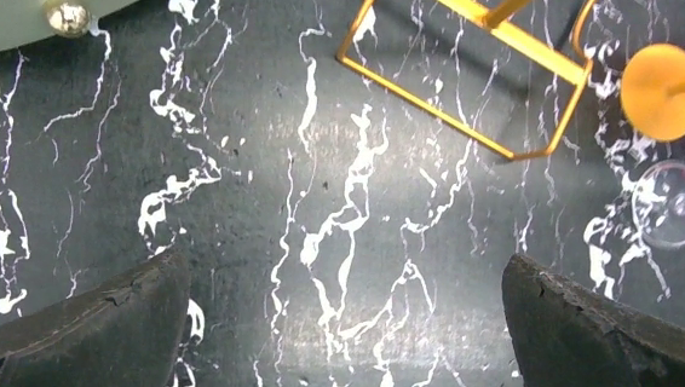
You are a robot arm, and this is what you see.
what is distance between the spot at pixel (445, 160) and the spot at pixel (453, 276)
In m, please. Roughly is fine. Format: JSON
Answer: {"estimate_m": 0.08}
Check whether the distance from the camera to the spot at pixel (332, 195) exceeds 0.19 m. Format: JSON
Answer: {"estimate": true}
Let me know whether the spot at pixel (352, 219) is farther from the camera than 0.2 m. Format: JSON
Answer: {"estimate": true}
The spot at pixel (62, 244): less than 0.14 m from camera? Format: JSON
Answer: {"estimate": false}
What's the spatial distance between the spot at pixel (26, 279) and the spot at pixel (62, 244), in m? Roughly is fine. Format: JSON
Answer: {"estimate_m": 0.03}
